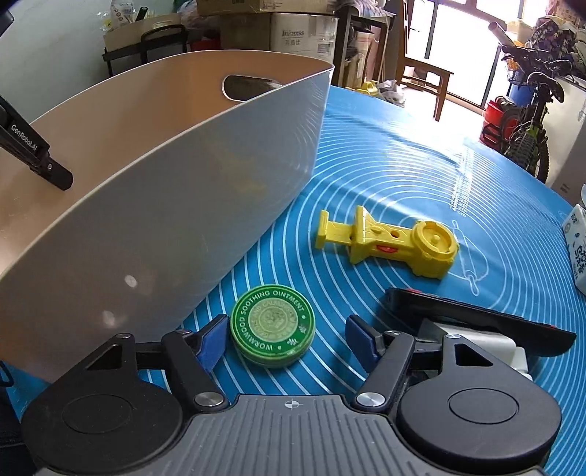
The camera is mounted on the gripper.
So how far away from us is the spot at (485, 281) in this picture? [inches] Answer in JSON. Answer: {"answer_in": 8}
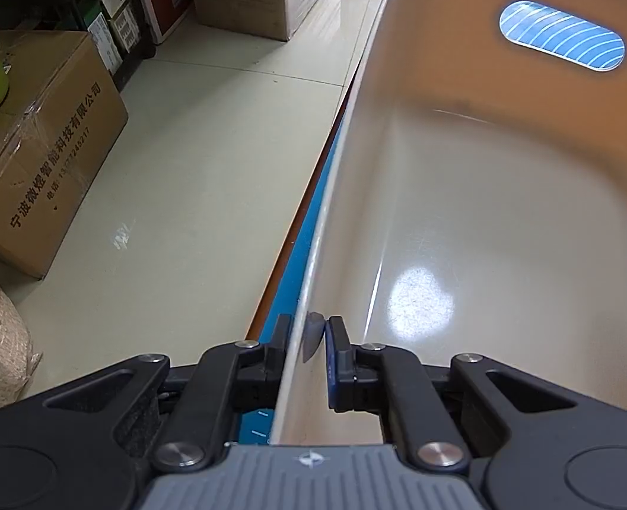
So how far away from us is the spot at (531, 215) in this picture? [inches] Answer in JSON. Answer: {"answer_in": 9}
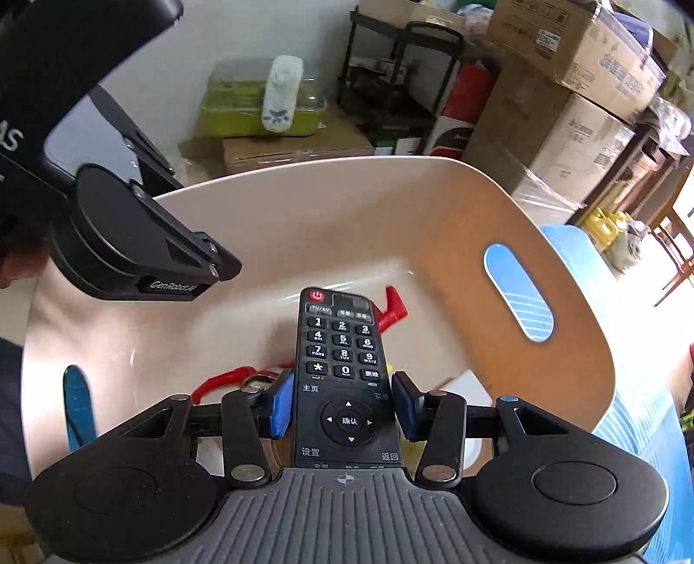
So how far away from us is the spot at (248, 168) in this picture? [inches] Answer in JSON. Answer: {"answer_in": 28}
